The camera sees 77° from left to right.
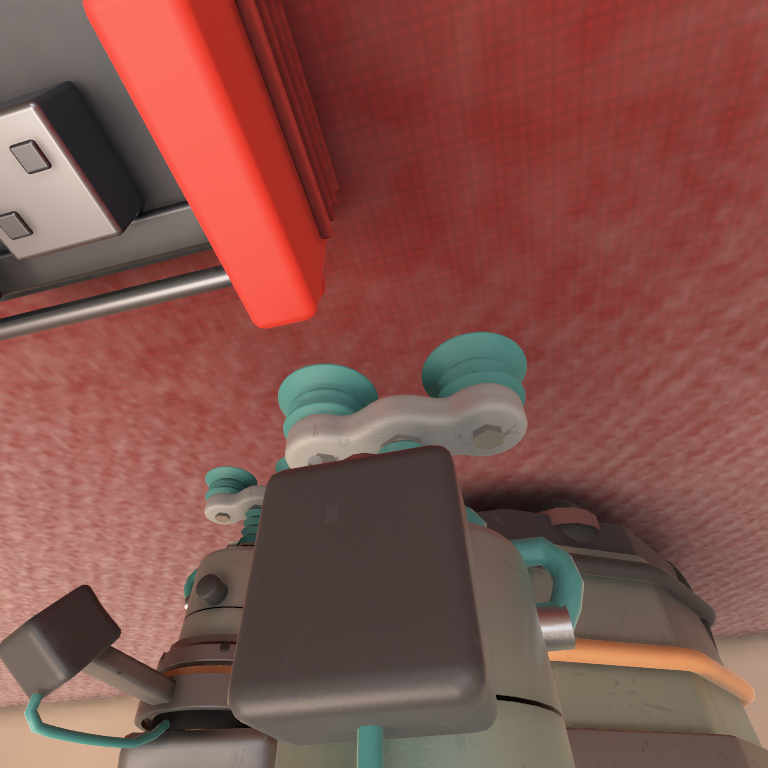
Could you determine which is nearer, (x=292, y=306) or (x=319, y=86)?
(x=292, y=306)

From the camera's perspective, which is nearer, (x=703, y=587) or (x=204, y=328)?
(x=204, y=328)

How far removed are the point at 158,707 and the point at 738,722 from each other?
50.6cm

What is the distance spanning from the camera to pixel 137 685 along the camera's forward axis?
181mm

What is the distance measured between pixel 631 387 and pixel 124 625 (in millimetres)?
817

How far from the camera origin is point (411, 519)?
6.8 cm

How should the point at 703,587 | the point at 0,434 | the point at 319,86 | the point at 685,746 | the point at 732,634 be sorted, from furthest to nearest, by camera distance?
the point at 732,634, the point at 703,587, the point at 0,434, the point at 685,746, the point at 319,86

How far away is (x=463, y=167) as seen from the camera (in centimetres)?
28.2

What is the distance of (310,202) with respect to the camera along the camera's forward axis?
0.632 feet

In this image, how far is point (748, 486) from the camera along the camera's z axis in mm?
523

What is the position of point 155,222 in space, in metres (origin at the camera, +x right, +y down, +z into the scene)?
(-0.123, -0.087, 0.257)

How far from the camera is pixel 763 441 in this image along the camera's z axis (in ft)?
1.536

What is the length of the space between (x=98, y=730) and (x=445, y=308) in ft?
3.975

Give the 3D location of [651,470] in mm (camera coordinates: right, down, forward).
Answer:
(278, 90, 498)

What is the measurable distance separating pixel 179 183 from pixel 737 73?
0.947 ft

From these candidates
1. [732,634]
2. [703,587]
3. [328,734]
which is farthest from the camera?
[732,634]

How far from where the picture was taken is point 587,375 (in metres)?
0.402

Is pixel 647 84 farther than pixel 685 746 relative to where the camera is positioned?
No

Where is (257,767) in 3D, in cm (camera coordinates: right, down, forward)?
(-4.8, 14.6, 18.3)

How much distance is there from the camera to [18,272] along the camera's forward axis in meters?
0.277

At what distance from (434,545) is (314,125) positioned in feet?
0.688

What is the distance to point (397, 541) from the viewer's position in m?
0.066

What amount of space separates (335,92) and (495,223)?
0.401 feet
